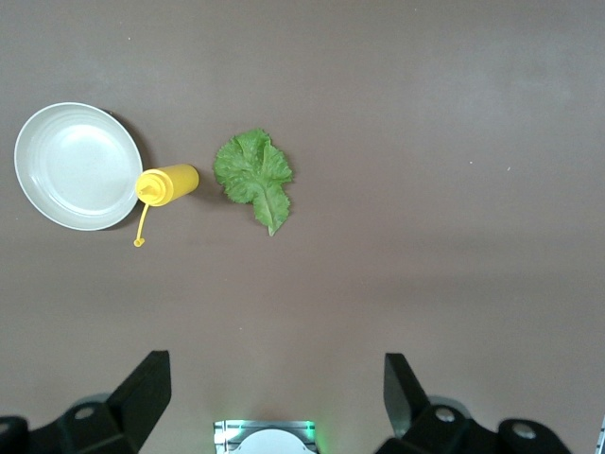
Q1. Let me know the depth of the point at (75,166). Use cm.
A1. 58.8 cm

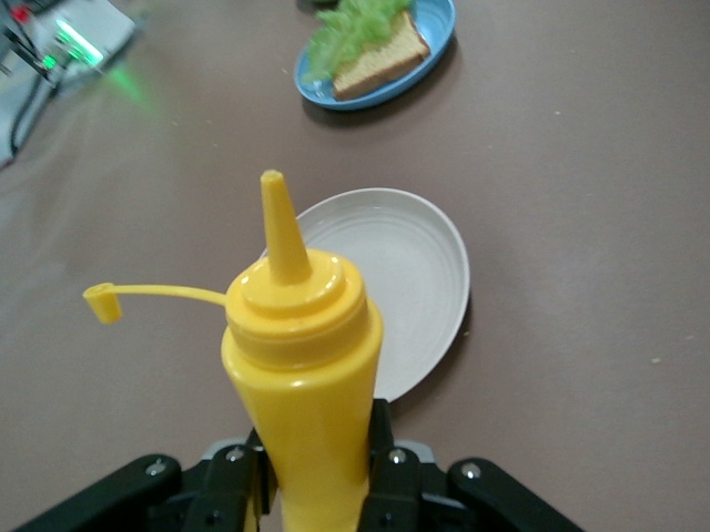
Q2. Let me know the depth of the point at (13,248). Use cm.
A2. 65.9 cm

